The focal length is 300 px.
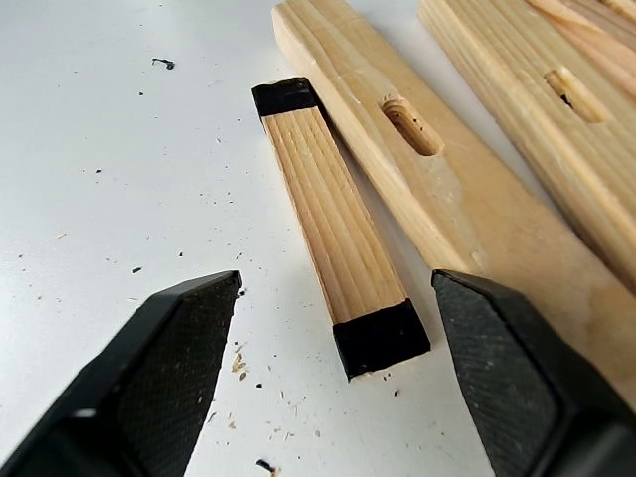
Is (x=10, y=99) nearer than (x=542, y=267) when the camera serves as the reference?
No

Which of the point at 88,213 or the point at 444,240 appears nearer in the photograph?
the point at 444,240

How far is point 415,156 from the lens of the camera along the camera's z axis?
112 mm

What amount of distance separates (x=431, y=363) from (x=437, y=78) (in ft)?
0.46

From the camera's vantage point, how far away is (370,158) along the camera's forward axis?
0.12 m

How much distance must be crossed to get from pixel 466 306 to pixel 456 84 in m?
0.12

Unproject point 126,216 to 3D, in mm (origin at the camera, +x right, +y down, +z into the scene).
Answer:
(-84, -18, 126)

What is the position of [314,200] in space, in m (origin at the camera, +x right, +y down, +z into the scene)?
(-0.005, -0.023, 0.119)

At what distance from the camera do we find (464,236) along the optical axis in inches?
3.84

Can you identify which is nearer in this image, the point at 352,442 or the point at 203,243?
the point at 352,442

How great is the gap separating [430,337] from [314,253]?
0.05 m

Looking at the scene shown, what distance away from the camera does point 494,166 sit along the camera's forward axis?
108 mm

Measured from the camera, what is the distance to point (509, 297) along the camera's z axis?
6.9cm

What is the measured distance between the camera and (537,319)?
62 mm

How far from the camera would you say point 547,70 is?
123 mm

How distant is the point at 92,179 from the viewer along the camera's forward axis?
0.14 metres

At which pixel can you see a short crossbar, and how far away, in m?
[334, 214], 0.116 m

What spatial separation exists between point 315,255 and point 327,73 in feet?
0.28
